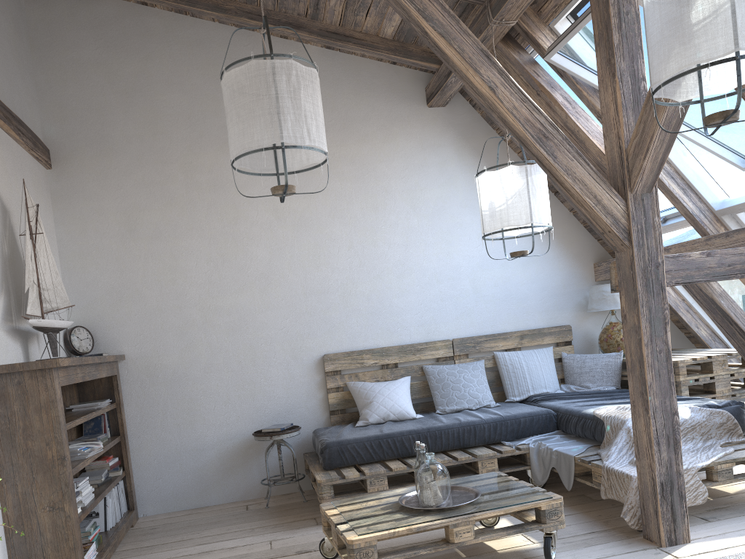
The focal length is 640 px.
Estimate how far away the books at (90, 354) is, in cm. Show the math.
Opposite edges: (77, 355), (108, 354)
Physical size ≈ 21.1 cm
Apparent size = √((108 - 77)² + (355 - 354)²) = 31 px
Distance from the camera = focal length · physical size / apparent size = 640 · 21.1 / 31 = 435.6 cm
